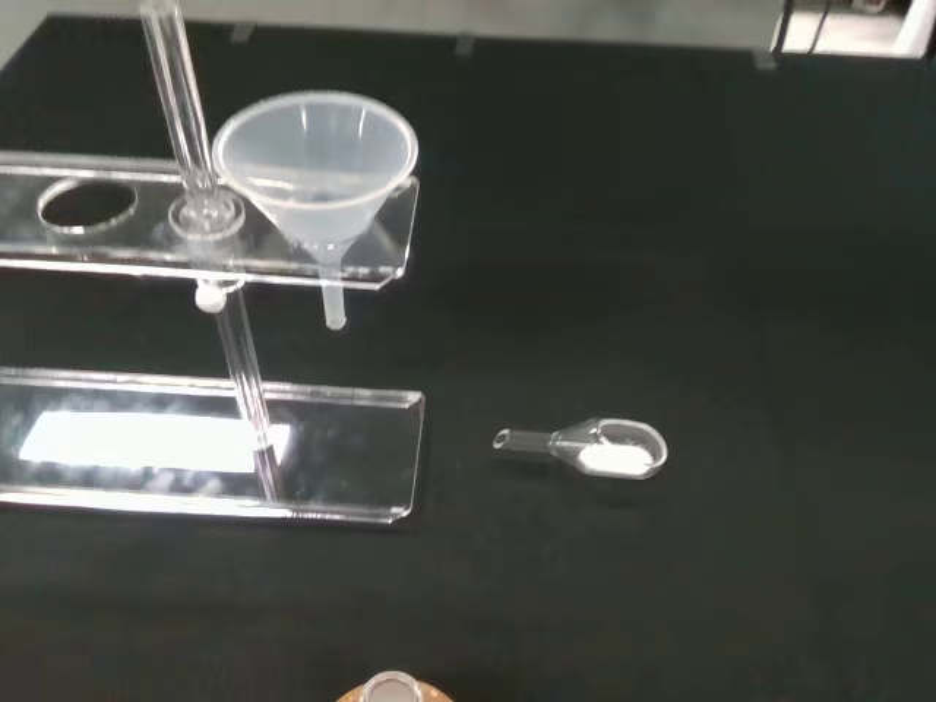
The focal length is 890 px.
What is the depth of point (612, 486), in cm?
54.5
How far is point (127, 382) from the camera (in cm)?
59.1
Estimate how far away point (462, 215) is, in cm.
73.0
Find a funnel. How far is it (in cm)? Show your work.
Position in the image: (315, 168)
Edge pixels: (278, 228), (413, 132)
Size in the image = √((413 - 278)² + (228 - 132)²) = 166 px
Actual size ≈ 7.4 cm
Distance from the camera = focal length × actual size / size in the image = 890 × 7.4 / 166 = 39.7 cm
